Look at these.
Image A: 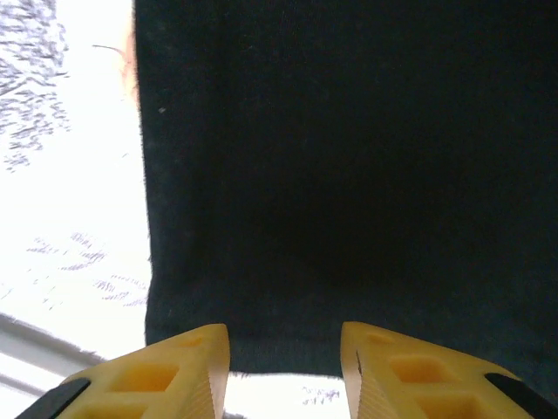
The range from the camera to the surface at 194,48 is 10 centimetres.
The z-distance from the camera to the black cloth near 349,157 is 10 centimetres.
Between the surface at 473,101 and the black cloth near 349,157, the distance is 4 centimetres.
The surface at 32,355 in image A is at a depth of 14 centimetres.
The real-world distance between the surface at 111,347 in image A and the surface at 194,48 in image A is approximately 12 centimetres.
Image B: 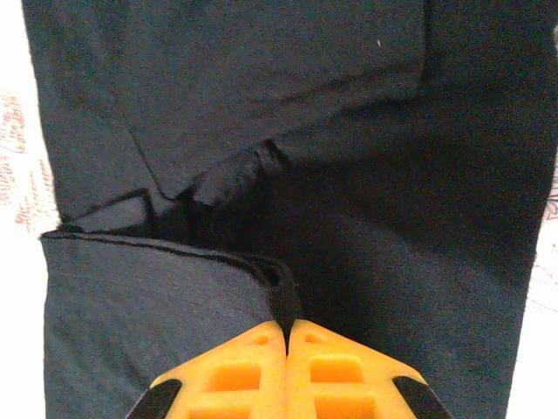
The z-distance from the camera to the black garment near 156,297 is 17 centimetres.
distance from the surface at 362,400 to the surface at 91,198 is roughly 19 centimetres
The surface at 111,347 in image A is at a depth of 14 centimetres.
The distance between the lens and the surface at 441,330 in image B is 12 centimetres.
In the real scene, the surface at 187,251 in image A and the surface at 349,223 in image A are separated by 6 centimetres, point to point.
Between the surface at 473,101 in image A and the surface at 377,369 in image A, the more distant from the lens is the surface at 473,101 in image A.
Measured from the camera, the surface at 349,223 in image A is 11 centimetres away.
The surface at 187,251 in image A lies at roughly 12 centimetres from the camera.
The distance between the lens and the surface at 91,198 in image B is 20 centimetres.
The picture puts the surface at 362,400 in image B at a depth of 6 centimetres.
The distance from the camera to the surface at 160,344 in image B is 17 centimetres.
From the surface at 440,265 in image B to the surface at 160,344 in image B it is 14 centimetres.
